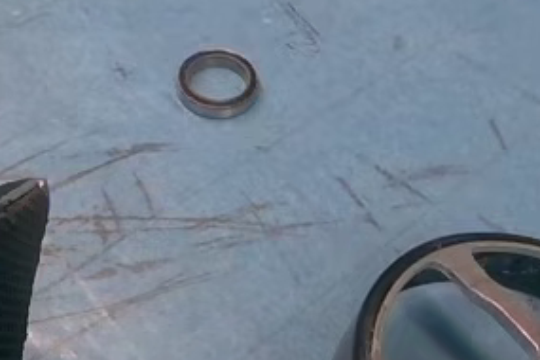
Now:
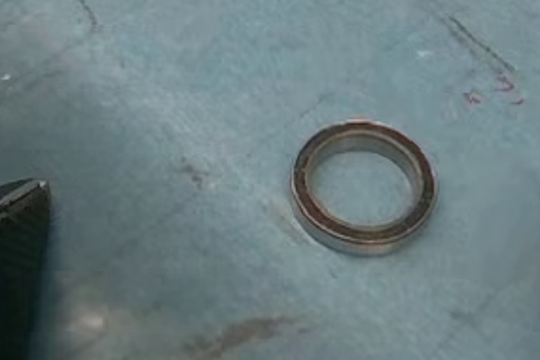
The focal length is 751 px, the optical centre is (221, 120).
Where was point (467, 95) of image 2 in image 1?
[287, 44]
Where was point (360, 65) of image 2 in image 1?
[229, 24]
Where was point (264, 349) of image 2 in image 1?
[151, 155]
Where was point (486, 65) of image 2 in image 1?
[303, 30]
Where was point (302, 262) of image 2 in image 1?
[178, 118]
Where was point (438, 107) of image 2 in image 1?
[270, 49]
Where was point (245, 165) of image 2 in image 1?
[153, 69]
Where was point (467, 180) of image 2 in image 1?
[278, 86]
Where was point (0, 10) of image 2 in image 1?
out of view
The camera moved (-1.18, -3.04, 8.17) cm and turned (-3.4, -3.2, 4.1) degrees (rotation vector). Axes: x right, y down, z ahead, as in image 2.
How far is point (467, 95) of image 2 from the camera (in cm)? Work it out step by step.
Match in image 1: (287, 44)
Lens distortion: small
With the camera's turn undone = (287, 44) rotated by (3.4, 3.2, -4.1) degrees = (323, -8)
Parallax in x = 323 - 467 = -144 px
Pixels from centre = 323 - 221 = 102 px
Depth = (focal length * move right - pixels from centre * move ahead) / parallax = (751 * (-1.18) - 102 * 8.17) / (-144) = (-886.18 - 833.34) / (-144) = -1719.52 / (-144) = 11.9 cm
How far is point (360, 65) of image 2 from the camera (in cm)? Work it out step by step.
Match in image 1: (229, 24)
Lens distortion: small
With the camera's turn undone = (229, 24) rotated by (3.4, 3.2, -4.1) degrees = (263, -24)
Parallax in x = 263 - 360 = -97 px
Pixels from centre = 263 - 221 = 42 px
Depth = (focal length * move right - pixels from centre * move ahead) / parallax = (751 * (-1.18) - 42 * 8.17) / (-97) = (-886.18 - 343.14) / (-97) = -1229.32 / (-97) = 12.7 cm
